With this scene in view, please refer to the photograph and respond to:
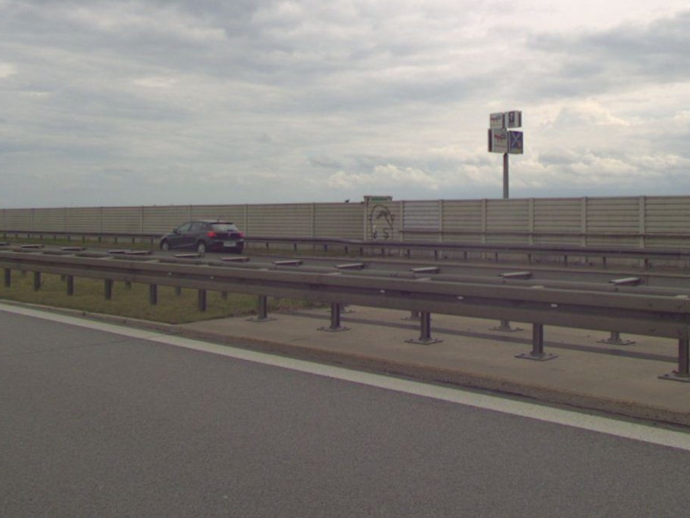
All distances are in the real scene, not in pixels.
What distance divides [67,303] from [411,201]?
1829cm

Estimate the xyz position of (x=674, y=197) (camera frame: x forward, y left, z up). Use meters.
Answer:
(21.75, -9.75, 1.77)

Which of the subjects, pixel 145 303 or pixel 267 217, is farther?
pixel 267 217

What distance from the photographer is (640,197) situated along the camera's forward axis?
2250 cm

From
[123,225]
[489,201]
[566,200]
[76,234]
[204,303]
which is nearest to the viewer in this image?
[204,303]

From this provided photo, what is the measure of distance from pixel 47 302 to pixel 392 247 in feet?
56.4

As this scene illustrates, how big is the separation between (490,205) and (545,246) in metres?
2.61

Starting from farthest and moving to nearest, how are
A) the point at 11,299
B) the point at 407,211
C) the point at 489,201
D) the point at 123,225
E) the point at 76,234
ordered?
1. the point at 76,234
2. the point at 123,225
3. the point at 407,211
4. the point at 489,201
5. the point at 11,299

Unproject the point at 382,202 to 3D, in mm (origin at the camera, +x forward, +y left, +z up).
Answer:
(31805, -1605, 2310)

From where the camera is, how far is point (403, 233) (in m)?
29.5

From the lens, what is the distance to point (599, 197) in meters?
23.5

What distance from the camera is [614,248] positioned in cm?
2184

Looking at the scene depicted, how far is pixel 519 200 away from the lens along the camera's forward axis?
2576 centimetres

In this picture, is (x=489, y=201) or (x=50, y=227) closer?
(x=489, y=201)

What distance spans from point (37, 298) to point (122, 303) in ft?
6.86

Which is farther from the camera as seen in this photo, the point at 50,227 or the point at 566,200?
the point at 50,227

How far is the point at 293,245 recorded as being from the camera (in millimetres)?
33479

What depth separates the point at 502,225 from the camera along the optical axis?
86.1 feet

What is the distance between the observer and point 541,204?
82.3ft

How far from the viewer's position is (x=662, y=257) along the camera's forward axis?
20.9 metres

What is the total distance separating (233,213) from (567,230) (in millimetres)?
19270

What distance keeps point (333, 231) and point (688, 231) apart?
1617 cm

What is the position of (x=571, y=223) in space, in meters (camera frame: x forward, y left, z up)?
(24.27, -7.39, 1.12)
